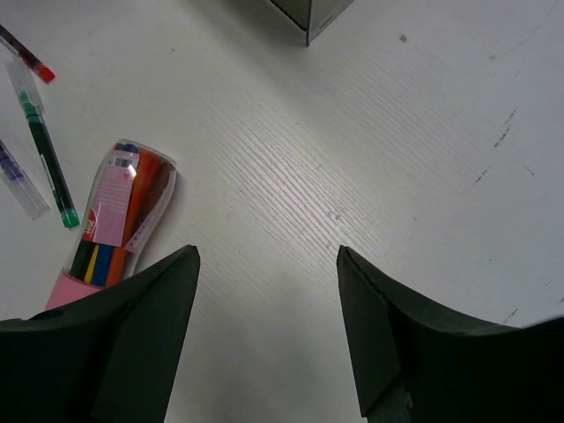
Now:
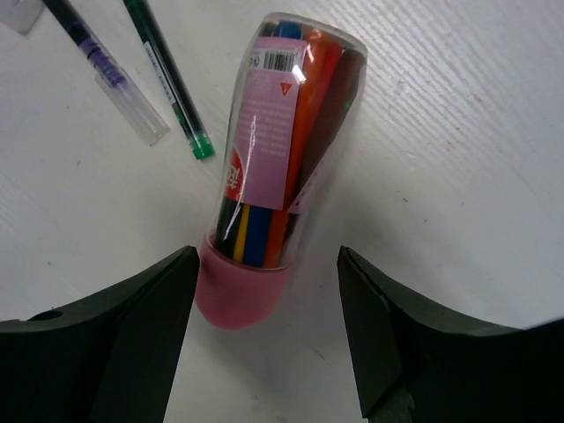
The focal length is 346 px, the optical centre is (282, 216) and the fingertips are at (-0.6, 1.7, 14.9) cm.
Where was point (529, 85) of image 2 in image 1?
[265, 182]
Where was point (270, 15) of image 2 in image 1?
[121, 140]
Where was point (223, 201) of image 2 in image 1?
[80, 242]
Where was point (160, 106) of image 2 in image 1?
[46, 194]
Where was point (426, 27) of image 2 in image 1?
[211, 154]
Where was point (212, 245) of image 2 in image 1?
[68, 272]
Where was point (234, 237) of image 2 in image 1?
[86, 266]
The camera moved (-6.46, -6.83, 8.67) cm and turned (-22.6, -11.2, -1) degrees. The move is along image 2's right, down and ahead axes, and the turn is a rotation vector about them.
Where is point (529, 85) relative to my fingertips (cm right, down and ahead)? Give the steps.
Match in image 1: (265, 182)
Lens distortion: small
Without the rotation = (265, 182) rotated by (22.6, 11.2, 1) degrees = (338, 29)
Parallax in x = 338 - 529 = -191 px
Pixels from centre = 338 - 282 = 56 px
Depth = (focal length × move right - pixels from centre × move ahead) / parallax = (346 × (-6.46) - 56 × 8.67) / (-191) = (-2235.16 - 485.52) / (-191) = -2720.68 / (-191) = 14.2 cm
Right of the camera ≈ 10.3 cm
Down from the camera ≈ -5.5 cm
From the fingertips = (right, down, depth) - fingertips = (10.3, -5.5, 14.2) - (-0.6, 1.7, 14.9) = (10.9, -7.2, -0.7) cm
Between the fingers? no
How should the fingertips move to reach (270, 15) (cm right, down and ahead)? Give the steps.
Match in image 1: (121, 140)
Lens distortion: small
Without the rotation = (121, 140) rotated by (22.6, 11.2, 1) degrees = (180, -16)
Parallax in x = 180 - 270 = -90 px
Pixels from centre = 180 - 282 = -102 px
Depth = (focal length × move right - pixels from centre × move ahead) / parallax = (346 × (-6.46) - (-102) × 8.67) / (-90) = (-2235.16 - (-884.34)) / (-90) = -1350.82 / (-90) = 15.0 cm
Right of the camera = (x - centre x) × depth / focal length = (270 - 282) × 15.0 / 346 = -0.5 cm
Down from the camera = (y - centre y) × depth / focal length = (15 - 216) × 15.0 / 346 = -8.7 cm
From the fingertips = (right, down, depth) - fingertips = (-0.5, -8.7, 15.0) - (-0.6, 1.7, 14.9) = (0.1, -10.4, 0.1) cm
Between the fingers? no
